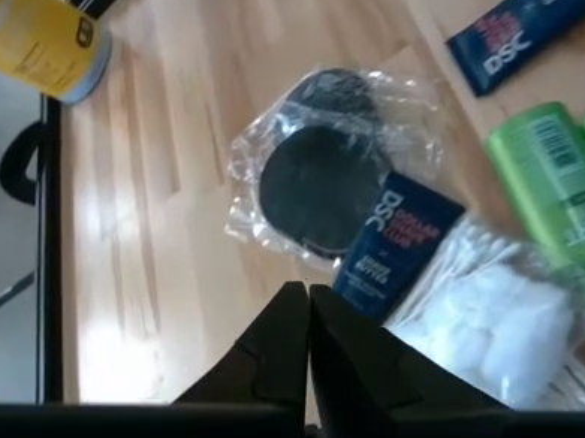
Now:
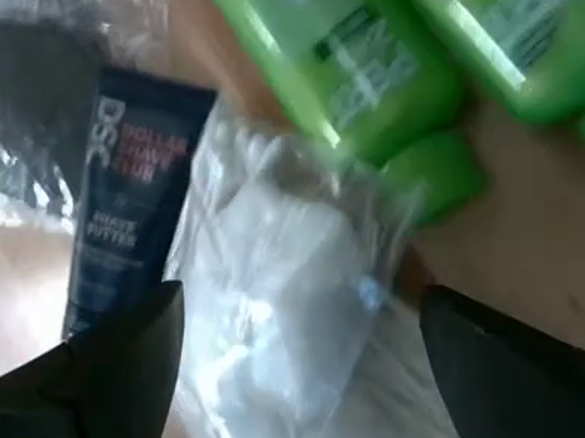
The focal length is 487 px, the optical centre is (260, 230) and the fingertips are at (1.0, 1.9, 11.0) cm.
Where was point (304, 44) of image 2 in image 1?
[550, 199]
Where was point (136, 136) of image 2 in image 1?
[404, 219]
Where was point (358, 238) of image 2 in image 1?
[566, 310]
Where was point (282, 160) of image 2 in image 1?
[518, 255]
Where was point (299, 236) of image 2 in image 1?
[533, 298]
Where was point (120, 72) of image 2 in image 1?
[405, 179]
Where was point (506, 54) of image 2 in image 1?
out of view
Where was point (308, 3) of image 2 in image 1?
[562, 178]
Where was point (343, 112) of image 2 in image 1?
[570, 239]
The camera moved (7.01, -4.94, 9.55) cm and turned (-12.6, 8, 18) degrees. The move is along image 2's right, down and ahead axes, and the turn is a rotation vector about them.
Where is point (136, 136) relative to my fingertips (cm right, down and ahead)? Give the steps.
Match in image 1: (404, 219)
Lens distortion: small
With the camera's turn undone = (404, 219) rotated by (12.6, -8, -18) degrees = (310, 79)
Parallax in x = 310 - 136 = 174 px
Pixels from centre = 310 - 260 = 50 px
Depth = (focal length * move right - pixels from centre * move ahead) / parallax = (487 * 7.01 - 50 * 9.55) / 174 = (3413.87 - 477.5) / 174 = 2936.37 / 174 = 16.9 cm
Right of the camera = (x - centre x) * depth / focal length = (136 - 260) * 16.9 / 487 = -4.3 cm
Down from the camera = (y - centre y) * depth / focal length = (136 - 230) * 16.9 / 487 = -3.3 cm
From the fingertips = (right, down, depth) - fingertips = (-4.3, -3.3, 16.9) - (1.0, 1.9, 11.0) = (-5.3, -5.2, 5.9) cm
Between the fingers? no
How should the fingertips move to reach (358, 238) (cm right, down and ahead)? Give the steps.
Match in image 1: (566, 310)
Lens distortion: small
With the camera's turn undone = (566, 310) rotated by (12.6, -8, -18) degrees = (474, 120)
Parallax in y = 120 - 238 = -118 px
Pixels from centre = 120 - 230 = -110 px
Depth = (focal length * move down - pixels from centre * move ahead) / parallax = (487 * (-4.94) - (-110) * 9.55) / (-118) = (-2405.78 - (-1050.5)) / (-118) = -1355.28 / (-118) = 11.5 cm
Right of the camera = (x - centre x) * depth / focal length = (358 - 260) * 11.5 / 487 = 2.3 cm
Down from the camera = (y - centre y) * depth / focal length = (238 - 230) * 11.5 / 487 = 0.2 cm
From the fingertips = (right, down, depth) - fingertips = (2.3, 0.2, 11.5) - (1.0, 1.9, 11.0) = (1.3, -1.7, 0.5) cm
Between the fingers? maybe
